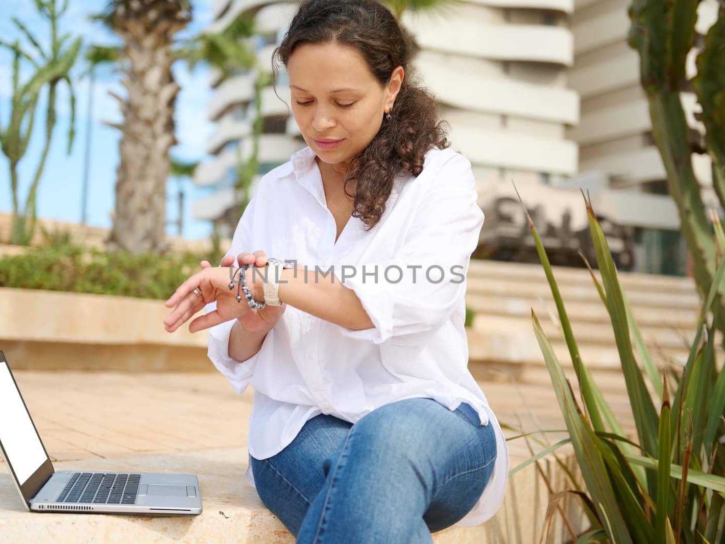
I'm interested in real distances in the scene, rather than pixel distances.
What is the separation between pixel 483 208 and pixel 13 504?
16.5 meters

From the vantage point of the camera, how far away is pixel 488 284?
1071cm

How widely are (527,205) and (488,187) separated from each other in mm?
1133

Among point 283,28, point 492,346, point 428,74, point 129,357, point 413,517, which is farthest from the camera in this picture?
point 428,74

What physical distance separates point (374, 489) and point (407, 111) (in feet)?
3.21

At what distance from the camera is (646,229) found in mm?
31584

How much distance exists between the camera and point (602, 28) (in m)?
35.0

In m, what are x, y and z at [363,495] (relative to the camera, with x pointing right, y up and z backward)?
(0.00, -0.39, -1.31)

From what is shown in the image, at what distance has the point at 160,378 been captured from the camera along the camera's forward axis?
5820 millimetres

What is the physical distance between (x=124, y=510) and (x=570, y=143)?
34363 mm

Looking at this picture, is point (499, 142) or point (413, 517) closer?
point (413, 517)

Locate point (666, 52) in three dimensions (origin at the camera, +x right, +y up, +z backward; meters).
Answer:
(1.23, 0.89, -3.05)

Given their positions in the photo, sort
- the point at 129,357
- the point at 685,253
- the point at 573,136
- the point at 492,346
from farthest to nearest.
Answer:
1. the point at 573,136
2. the point at 685,253
3. the point at 492,346
4. the point at 129,357

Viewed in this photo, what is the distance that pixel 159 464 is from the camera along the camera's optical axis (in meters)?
2.27

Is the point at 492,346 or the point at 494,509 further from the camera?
the point at 492,346

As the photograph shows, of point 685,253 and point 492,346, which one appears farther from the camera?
point 685,253

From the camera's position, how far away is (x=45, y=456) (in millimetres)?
1749

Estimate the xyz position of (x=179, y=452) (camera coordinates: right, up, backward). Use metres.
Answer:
(-0.65, -0.65, -2.66)

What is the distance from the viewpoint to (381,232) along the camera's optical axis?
5.61ft

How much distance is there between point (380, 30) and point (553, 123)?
34190 millimetres

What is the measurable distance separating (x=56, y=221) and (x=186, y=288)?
1103 centimetres

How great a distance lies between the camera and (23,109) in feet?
29.8

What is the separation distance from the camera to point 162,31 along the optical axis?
7.94m
